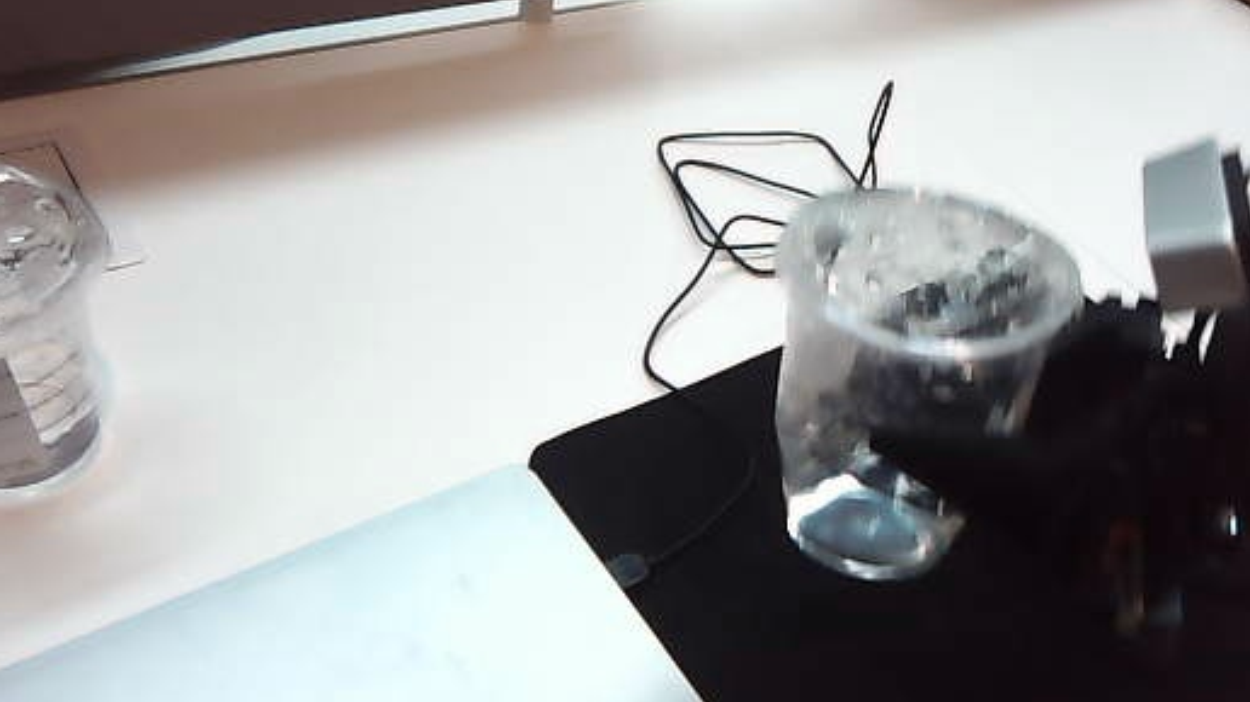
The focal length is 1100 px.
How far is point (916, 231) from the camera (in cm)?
35.2
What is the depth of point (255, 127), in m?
0.63
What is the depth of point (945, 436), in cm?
34.9
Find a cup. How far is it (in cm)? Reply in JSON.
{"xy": [929, 301], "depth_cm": 33.3}
